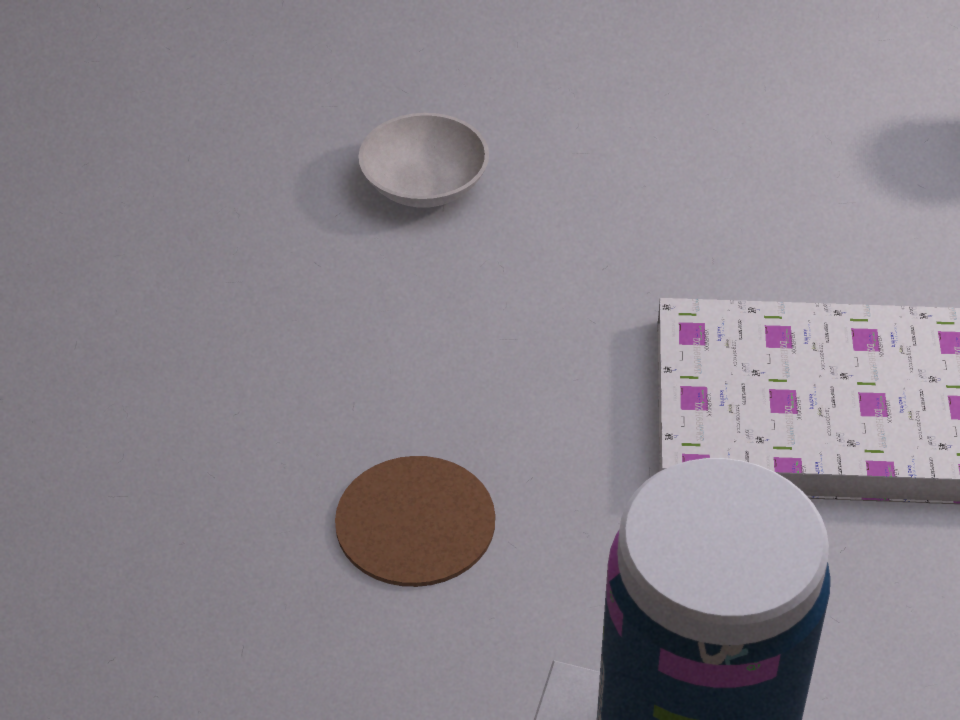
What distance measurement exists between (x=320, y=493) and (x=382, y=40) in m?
0.44

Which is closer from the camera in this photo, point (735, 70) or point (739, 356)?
point (739, 356)

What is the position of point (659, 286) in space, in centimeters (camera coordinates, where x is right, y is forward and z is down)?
(11.9, 124.1, -4.9)

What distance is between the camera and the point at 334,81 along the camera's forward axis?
1.39 meters

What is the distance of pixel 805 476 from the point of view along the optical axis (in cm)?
110.6

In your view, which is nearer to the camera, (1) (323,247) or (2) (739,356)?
(2) (739,356)

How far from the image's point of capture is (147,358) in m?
1.20

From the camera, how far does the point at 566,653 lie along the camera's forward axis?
1.04 metres

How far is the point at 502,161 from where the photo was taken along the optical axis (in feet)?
4.36

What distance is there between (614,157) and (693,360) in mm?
223

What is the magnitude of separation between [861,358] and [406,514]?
0.988ft

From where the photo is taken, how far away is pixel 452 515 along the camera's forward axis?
3.631 ft

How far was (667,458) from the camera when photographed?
1.11 meters

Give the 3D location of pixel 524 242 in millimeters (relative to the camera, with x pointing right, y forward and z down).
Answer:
(30, 1271, -80)

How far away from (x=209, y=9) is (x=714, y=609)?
0.98 metres

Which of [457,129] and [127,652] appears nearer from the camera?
[127,652]

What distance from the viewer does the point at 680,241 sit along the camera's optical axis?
4.167ft

